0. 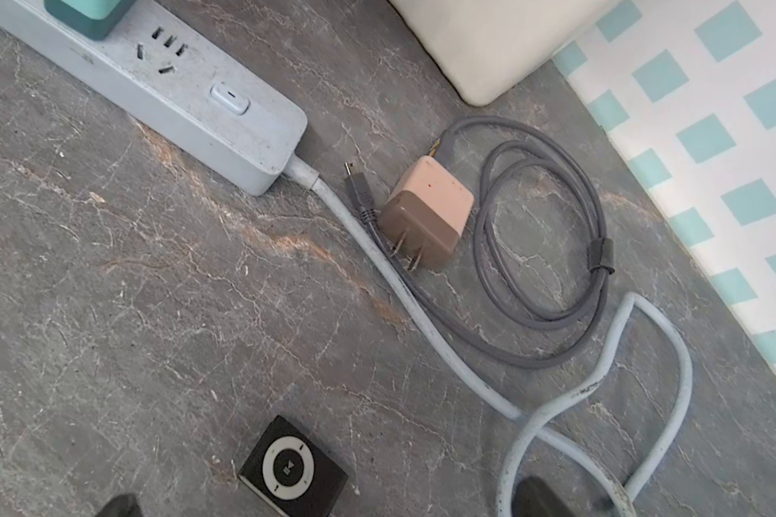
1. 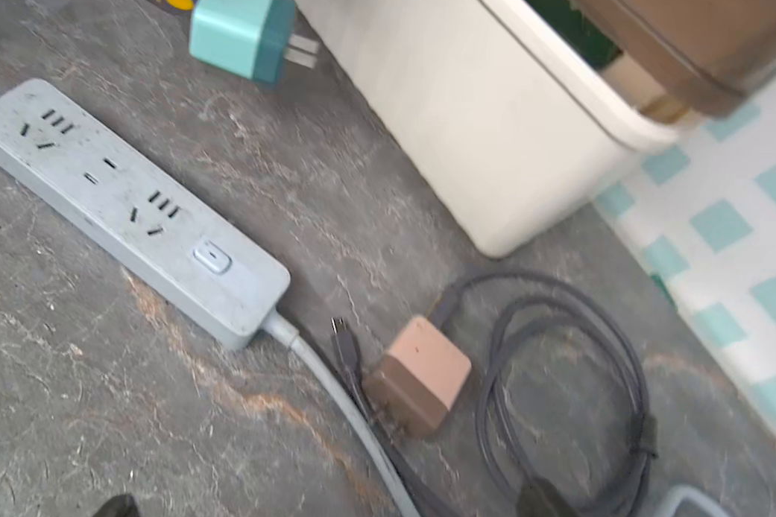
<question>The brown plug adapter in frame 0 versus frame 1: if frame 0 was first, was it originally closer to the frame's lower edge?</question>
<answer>No</answer>
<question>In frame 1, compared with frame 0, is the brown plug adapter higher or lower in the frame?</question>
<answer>Lower</answer>
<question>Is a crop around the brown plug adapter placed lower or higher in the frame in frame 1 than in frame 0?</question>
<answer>Lower</answer>
